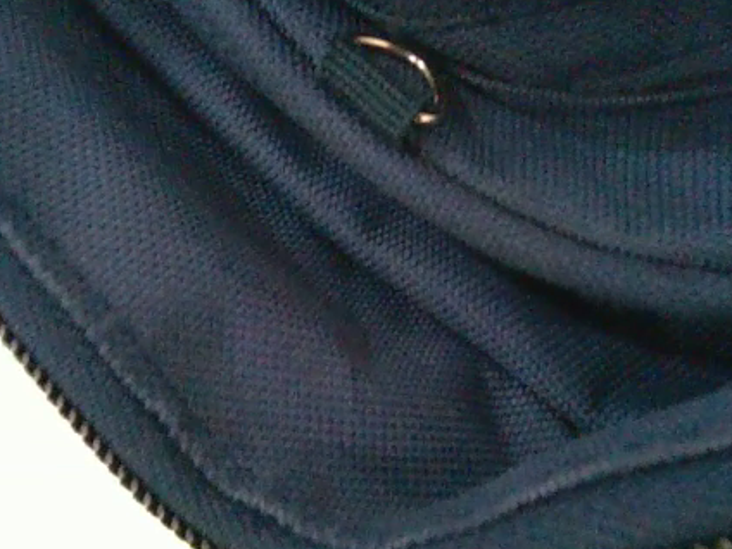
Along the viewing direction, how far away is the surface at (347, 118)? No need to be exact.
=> Close to 8 cm.
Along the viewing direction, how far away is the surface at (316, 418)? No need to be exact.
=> Close to 7 cm.
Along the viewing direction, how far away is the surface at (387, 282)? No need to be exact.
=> Close to 8 cm.
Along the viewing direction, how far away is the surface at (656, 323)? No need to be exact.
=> Close to 8 cm.
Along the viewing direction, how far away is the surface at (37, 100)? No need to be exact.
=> Close to 8 cm.
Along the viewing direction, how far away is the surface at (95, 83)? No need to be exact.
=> Close to 8 cm.
